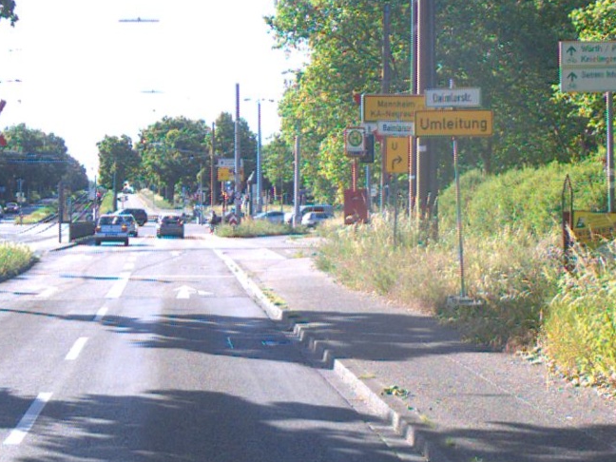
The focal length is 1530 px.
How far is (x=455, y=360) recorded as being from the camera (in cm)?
1533

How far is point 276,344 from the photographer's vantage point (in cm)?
1884

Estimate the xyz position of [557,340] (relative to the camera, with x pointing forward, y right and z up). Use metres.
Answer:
(14.75, 2.35, -0.99)

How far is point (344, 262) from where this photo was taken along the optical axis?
96.8ft

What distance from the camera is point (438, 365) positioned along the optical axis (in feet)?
48.8

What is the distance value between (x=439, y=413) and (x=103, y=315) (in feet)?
41.6

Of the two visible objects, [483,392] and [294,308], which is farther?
[294,308]

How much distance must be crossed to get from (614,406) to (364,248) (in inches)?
728

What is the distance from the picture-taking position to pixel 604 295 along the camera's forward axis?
13111 millimetres

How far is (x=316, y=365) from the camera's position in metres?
16.2

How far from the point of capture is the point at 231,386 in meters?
14.0

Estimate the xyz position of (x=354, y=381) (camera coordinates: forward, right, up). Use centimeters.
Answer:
(1464, 43, -136)

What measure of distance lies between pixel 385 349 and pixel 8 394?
4.87 m

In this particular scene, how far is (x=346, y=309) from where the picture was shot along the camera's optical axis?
22849mm

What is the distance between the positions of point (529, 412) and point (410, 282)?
1061 cm

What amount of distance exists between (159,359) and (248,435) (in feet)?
18.3

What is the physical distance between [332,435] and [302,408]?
1521mm

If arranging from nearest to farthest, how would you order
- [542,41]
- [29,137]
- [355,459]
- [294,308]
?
[355,459] → [294,308] → [29,137] → [542,41]

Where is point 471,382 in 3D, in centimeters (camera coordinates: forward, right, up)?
(1345, 141, -126)

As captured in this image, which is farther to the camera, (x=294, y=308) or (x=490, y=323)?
(x=294, y=308)

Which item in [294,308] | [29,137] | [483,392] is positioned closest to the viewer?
[483,392]

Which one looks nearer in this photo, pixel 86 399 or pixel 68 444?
pixel 68 444

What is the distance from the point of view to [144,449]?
1019cm
